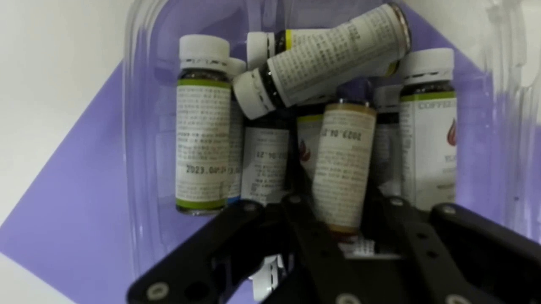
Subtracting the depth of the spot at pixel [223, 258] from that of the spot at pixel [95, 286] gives 90 mm.
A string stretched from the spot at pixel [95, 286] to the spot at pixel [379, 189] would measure 175 mm.
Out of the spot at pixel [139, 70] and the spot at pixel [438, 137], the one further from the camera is the spot at pixel [139, 70].
